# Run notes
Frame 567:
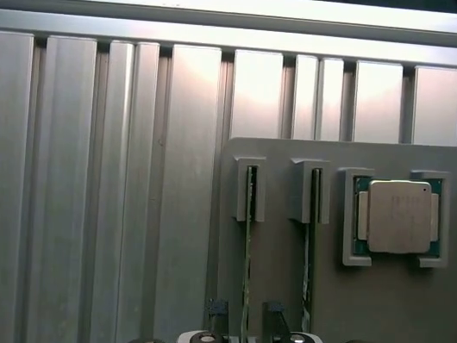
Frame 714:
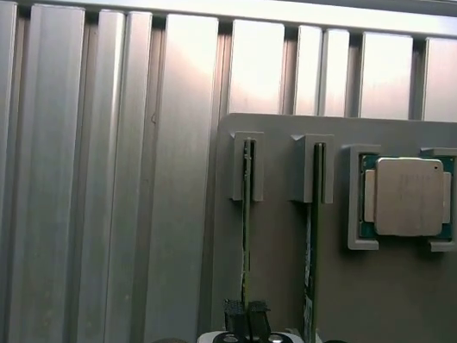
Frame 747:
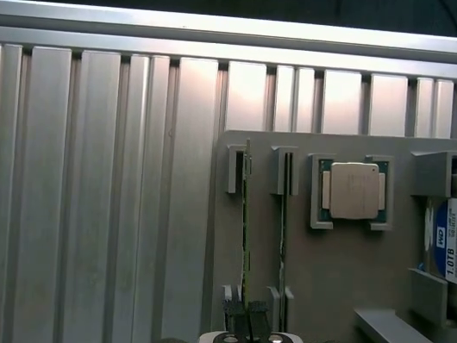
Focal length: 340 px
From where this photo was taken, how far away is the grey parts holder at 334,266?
10.6 in

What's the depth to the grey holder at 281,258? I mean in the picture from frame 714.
7.6 in

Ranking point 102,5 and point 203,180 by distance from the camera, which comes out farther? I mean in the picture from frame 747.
point 102,5

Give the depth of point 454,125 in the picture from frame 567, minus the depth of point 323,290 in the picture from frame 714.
1.2 in

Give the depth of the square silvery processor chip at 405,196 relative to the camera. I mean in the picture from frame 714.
7.3 in

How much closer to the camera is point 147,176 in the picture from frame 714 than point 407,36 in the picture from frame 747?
3.5 in

